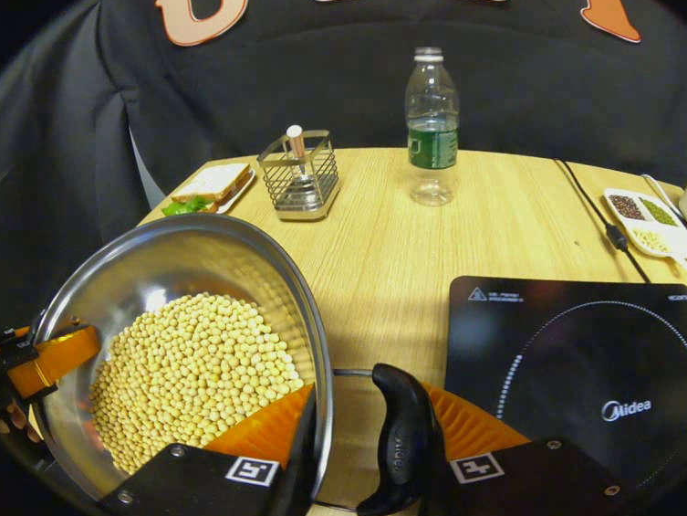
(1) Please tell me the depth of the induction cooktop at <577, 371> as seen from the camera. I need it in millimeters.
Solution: 130 mm
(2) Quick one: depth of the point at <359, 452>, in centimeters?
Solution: 16.4 cm
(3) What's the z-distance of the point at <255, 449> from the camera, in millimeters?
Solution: 72 mm
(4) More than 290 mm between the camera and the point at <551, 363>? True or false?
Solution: False
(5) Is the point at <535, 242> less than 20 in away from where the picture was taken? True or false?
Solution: True
